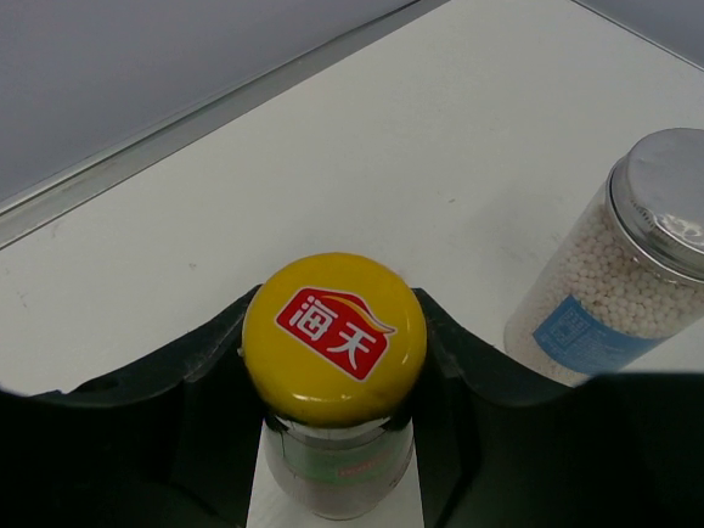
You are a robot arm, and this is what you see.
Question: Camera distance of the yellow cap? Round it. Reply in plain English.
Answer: From the lens, the yellow cap is about 8 cm away.

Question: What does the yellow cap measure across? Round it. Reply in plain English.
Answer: The real width of the yellow cap is roughly 3 cm.

